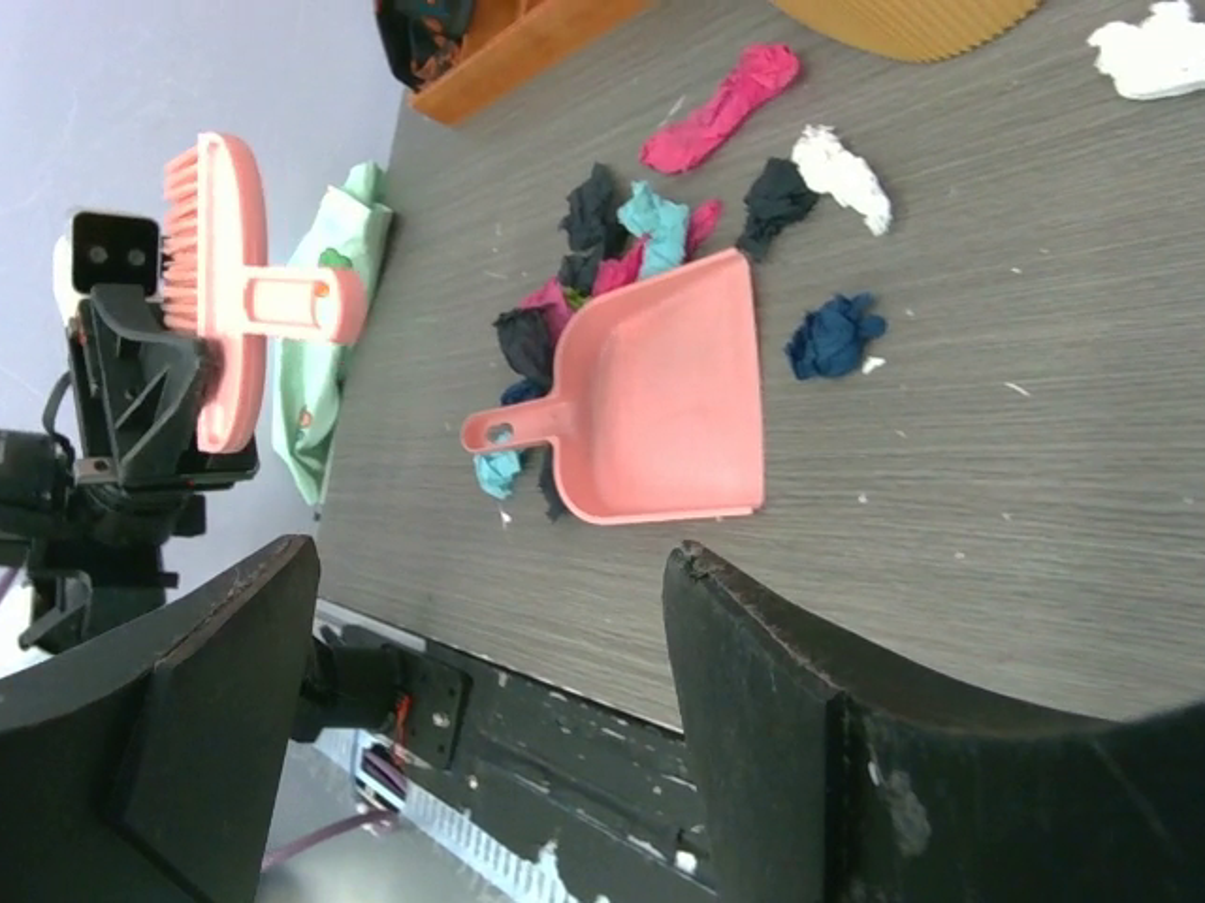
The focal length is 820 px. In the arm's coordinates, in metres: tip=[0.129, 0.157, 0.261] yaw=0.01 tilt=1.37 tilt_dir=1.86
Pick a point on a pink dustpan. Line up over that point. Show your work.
Pink dustpan: at (652, 418)
Where the gripper would land: (1052, 655)
Offset right in the picture: about -0.178 m
Offset up in the picture: about 0.155 m
Picture right, in the arm's axes = (cos(yaw), sin(yaw)) = (cos(0.01), sin(0.01)) = (1.000, 0.010)
Picture up, in the arm's axes = (-sin(yaw), cos(yaw)) = (-0.010, 1.000)
Move = offset right * picture right + offset up * picture up = -0.178 * (1.000, 0.010) + 0.155 * (-0.010, 1.000) = (-0.180, 0.153) m
New position = tip + move = (0.129, 0.157) + (-0.180, 0.153) = (-0.051, 0.310) m
Distance to move = sqrt((-0.180)^2 + 0.153^2) = 0.236 m
Already lined up (within 0.02 m)? 0.236 >= 0.02, so no
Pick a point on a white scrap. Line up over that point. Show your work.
White scrap: at (840, 177)
Where the gripper would land: (1052, 655)
Offset right in the picture: about -0.037 m
Offset up in the picture: about 0.229 m
Picture right, in the arm's axes = (cos(yaw), sin(yaw)) = (cos(0.01), sin(0.01)) = (1.000, 0.010)
Picture up, in the arm's axes = (-sin(yaw), cos(yaw)) = (-0.010, 1.000)
Move = offset right * picture right + offset up * picture up = -0.037 * (1.000, 0.010) + 0.229 * (-0.010, 1.000) = (-0.039, 0.229) m
New position = tip + move = (0.129, 0.157) + (-0.039, 0.229) = (0.090, 0.386) m
Distance to move = sqrt((-0.039)^2 + 0.229^2) = 0.232 m
Already lined up (within 0.02 m)? 0.232 >= 0.02, so no
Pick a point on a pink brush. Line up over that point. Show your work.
Pink brush: at (236, 300)
Where the gripper would land: (1052, 655)
Offset right in the picture: about -0.126 m
Offset up in the picture: about 0.112 m
Picture right, in the arm's axes = (cos(yaw), sin(yaw)) = (cos(0.01), sin(0.01)) = (1.000, 0.010)
Picture up, in the arm's axes = (-sin(yaw), cos(yaw)) = (-0.010, 1.000)
Move = offset right * picture right + offset up * picture up = -0.126 * (1.000, 0.010) + 0.112 * (-0.010, 1.000) = (-0.127, 0.111) m
New position = tip + move = (0.129, 0.157) + (-0.127, 0.111) = (0.002, 0.268) m
Distance to move = sqrt((-0.127)^2 + 0.111^2) = 0.169 m
Already lined up (within 0.02 m)? 0.169 >= 0.02, so no
